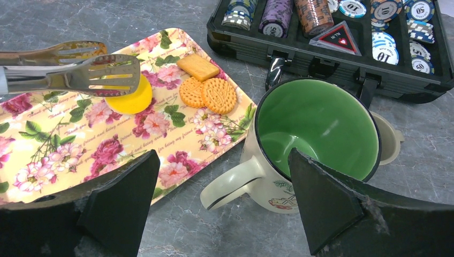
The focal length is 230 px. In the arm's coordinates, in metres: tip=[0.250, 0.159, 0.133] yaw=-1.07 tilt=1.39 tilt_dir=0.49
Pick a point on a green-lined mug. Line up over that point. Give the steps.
Green-lined mug: at (311, 118)
Spot straight below the gripper: (221, 171)
Error right in the picture ≈ 0.095 m
Error up in the picture ≈ 0.070 m
Picture right, in the arm's axes = (cos(yaw), sin(yaw)) = (cos(-1.07), sin(-1.07)) = (0.480, -0.877)
Picture up, in the arm's axes = (-sin(yaw), cos(yaw)) = (0.877, 0.480)
Move = error right × picture right + error up × picture up = 0.095 × (0.480, -0.877) + 0.070 × (0.877, 0.480) = (0.107, -0.050) m
Goal = tip + move = (0.250, 0.159) + (0.107, -0.050) = (0.357, 0.109) m
Length of the move = √(0.107² + (-0.050)²) = 0.118 m
Lined up before moving (within 0.02 m)? 0.118 ≥ 0.02, so no
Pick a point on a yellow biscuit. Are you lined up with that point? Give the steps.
Yellow biscuit: at (218, 91)
Spot straight below the gripper: (221, 171)
Error right in the picture ≈ -0.002 m
Error up in the picture ≈ 0.127 m
Picture right, in the arm's axes = (cos(yaw), sin(yaw)) = (cos(-1.07), sin(-1.07)) = (0.480, -0.877)
Picture up, in the arm's axes = (-sin(yaw), cos(yaw)) = (0.877, 0.480)
Move = error right × picture right + error up × picture up = -0.002 × (0.480, -0.877) + 0.127 × (0.877, 0.480) = (0.110, 0.063) m
Goal = tip + move = (0.250, 0.159) + (0.110, 0.063) = (0.360, 0.222) m
Length of the move = √(0.110² + 0.063²) = 0.127 m
Lined up (within 0.02 m)? 0.127 ≥ 0.02, so no
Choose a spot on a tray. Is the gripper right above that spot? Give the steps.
Tray: at (70, 140)
Spot straight below the gripper: (221, 171)
Error right in the picture ≈ -0.178 m
Error up in the picture ≈ 0.063 m
Picture right, in the arm's axes = (cos(yaw), sin(yaw)) = (cos(-1.07), sin(-1.07)) = (0.480, -0.877)
Picture up, in the arm's axes = (-sin(yaw), cos(yaw)) = (0.877, 0.480)
Move = error right × picture right + error up × picture up = -0.178 × (0.480, -0.877) + 0.063 × (0.877, 0.480) = (-0.030, 0.186) m
Goal = tip + move = (0.250, 0.159) + (-0.030, 0.186) = (0.220, 0.345) m
Length of the move = √((-0.030)² + 0.186²) = 0.188 m
Lined up (within 0.02 m)? 0.188 ≥ 0.02, so no
